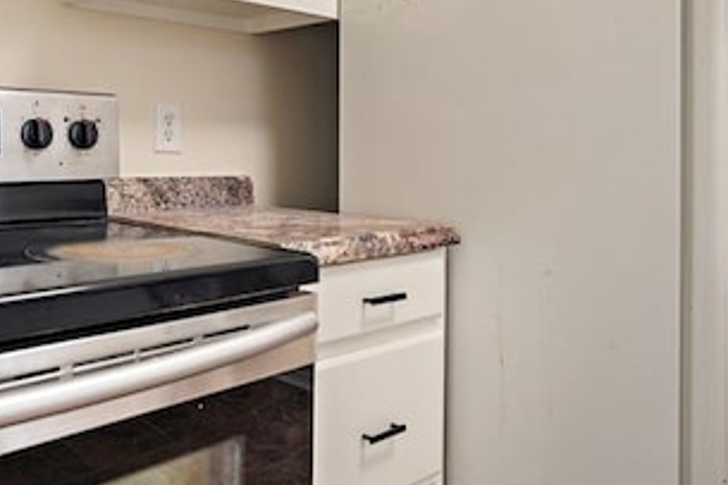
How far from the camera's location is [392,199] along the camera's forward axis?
1.60 meters

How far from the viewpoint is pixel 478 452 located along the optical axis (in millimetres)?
1534

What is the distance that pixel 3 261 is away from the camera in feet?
2.89

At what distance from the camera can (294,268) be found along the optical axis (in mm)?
1019

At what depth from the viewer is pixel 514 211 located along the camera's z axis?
4.67 feet

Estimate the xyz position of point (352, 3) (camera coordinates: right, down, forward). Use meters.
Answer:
(-0.03, -0.56, 1.61)

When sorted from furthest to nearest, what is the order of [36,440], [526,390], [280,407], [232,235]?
[526,390] → [232,235] → [280,407] → [36,440]

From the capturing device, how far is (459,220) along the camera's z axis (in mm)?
1499

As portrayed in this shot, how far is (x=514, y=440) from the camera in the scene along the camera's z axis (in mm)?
1485

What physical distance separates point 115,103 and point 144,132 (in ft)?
0.82

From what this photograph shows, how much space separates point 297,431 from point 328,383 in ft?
0.59

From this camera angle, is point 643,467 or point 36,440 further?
point 643,467

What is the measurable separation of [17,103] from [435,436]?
105 cm

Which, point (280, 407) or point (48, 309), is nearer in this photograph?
point (48, 309)

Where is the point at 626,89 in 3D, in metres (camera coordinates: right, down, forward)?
(0.43, -0.27, 1.28)

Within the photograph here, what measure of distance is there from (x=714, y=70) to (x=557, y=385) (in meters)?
0.61

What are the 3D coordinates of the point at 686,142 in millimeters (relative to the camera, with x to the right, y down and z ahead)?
(510, -173, 1263)

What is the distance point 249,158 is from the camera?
1888mm

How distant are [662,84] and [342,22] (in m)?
0.71

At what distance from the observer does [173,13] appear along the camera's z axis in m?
1.57

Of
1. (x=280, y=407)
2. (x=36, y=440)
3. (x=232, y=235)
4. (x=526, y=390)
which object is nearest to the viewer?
(x=36, y=440)

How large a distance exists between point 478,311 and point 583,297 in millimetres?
211
